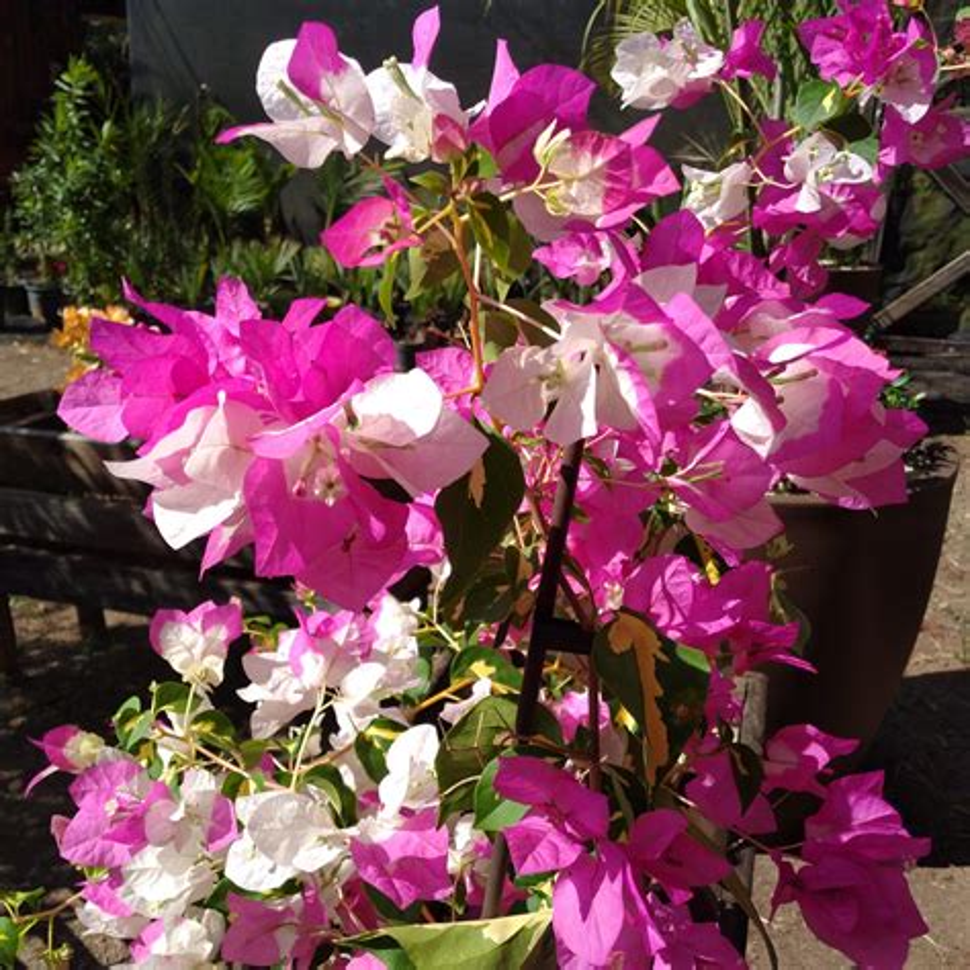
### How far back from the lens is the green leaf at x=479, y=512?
97 cm

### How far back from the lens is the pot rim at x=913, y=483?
210 cm

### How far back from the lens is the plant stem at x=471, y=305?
99 cm

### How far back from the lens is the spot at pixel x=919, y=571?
216 cm

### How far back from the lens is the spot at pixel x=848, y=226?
112 cm

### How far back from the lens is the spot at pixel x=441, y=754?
108 cm

